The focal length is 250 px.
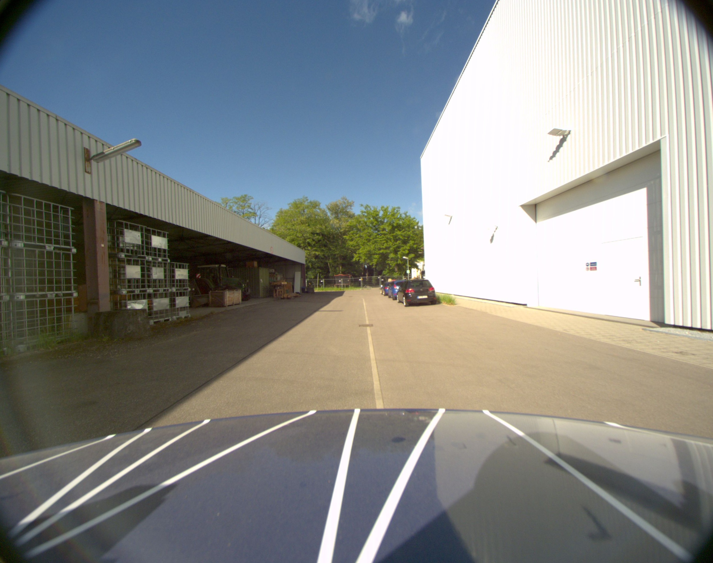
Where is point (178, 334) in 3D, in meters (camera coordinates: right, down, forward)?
(-5.77, 1.61, 8.07)

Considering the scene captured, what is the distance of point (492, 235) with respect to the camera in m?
13.1

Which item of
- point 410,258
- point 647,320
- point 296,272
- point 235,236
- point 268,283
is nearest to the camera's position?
point 647,320

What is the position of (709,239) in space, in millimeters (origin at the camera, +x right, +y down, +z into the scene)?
(6963, -895, 4962)

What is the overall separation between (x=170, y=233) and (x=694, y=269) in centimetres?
2322

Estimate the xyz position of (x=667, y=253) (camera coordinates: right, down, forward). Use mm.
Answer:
(6937, -681, 5617)

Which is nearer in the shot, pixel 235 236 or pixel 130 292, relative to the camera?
pixel 130 292

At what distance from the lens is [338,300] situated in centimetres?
2057

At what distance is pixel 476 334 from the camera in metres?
7.05

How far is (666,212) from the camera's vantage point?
18.3ft

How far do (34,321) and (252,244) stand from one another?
11.2 meters

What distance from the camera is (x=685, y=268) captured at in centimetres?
532

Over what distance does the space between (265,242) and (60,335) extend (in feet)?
45.6

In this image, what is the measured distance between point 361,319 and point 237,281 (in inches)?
490

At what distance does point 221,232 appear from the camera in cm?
1327

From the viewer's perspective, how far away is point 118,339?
22.0 feet

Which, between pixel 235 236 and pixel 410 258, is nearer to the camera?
pixel 235 236

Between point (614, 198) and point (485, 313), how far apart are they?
17.5 ft

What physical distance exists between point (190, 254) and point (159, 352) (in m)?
23.8

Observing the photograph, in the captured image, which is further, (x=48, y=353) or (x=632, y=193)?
(x=632, y=193)

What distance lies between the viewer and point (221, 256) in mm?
28576

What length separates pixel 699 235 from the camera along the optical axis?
200 inches

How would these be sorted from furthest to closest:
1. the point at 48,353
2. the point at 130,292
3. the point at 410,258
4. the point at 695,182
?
the point at 410,258
the point at 130,292
the point at 48,353
the point at 695,182
